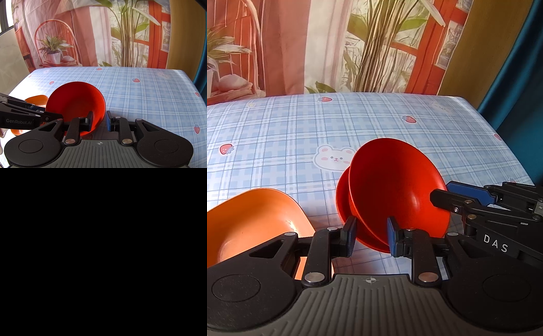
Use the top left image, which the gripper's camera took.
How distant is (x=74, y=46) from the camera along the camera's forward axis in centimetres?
54.0

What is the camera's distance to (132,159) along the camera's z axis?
4.0 cm

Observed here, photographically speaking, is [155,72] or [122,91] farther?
[155,72]

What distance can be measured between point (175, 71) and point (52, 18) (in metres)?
0.764

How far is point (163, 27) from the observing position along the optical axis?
29.8 cm

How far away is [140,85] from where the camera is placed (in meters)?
0.317

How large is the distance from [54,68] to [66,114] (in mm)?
448

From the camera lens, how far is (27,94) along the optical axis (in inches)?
14.52

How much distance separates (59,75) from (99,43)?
0.893ft

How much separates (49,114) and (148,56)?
47.7cm

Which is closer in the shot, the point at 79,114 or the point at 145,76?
the point at 79,114

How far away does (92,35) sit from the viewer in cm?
46.4

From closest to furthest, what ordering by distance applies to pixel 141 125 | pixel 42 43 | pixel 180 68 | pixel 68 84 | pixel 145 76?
pixel 141 125, pixel 68 84, pixel 145 76, pixel 180 68, pixel 42 43

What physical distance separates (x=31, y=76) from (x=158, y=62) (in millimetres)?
742

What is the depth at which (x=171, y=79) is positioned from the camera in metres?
0.319

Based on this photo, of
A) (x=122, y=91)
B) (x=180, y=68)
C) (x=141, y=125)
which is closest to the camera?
(x=141, y=125)

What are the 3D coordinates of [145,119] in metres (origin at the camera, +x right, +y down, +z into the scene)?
(0.114, 0.073, 0.218)

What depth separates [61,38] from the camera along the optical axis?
1.698 ft

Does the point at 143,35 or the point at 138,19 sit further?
the point at 143,35

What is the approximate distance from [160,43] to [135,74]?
0.212 metres

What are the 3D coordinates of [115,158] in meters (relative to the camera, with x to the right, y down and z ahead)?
(0.008, 0.037, 0.043)

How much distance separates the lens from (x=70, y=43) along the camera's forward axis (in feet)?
1.733

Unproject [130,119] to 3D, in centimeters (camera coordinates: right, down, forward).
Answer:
(7.6, 7.2, 22.8)
